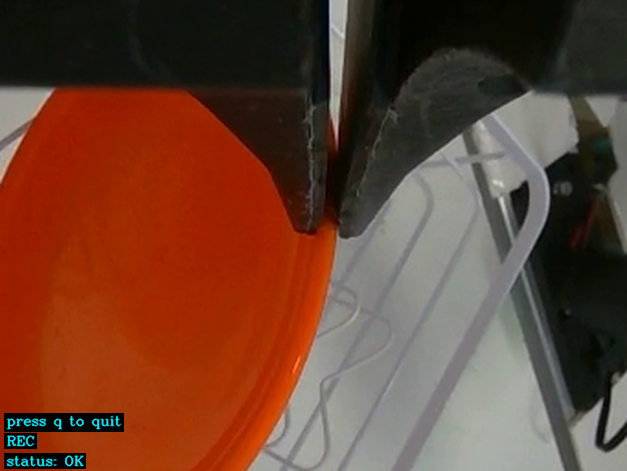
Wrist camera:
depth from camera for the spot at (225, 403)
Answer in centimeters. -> About 15.8 centimeters.
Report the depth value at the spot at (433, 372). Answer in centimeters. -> 47.3 centimeters or so.
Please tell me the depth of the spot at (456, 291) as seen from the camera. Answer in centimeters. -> About 48.0 centimeters from the camera.
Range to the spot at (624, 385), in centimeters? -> The spot at (624, 385) sits about 59.2 centimeters away.
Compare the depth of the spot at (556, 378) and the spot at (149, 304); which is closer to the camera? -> It looks like the spot at (149, 304) is nearer.
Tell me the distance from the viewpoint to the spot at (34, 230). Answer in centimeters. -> Close to 21.5 centimeters.
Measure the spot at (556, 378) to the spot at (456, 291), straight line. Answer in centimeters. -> Around 12.4 centimeters.
